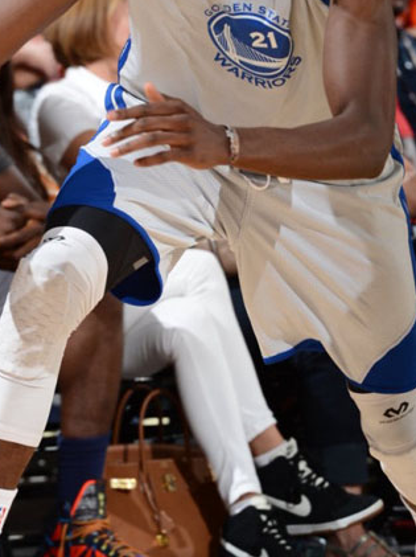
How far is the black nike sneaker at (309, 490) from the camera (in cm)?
953.9
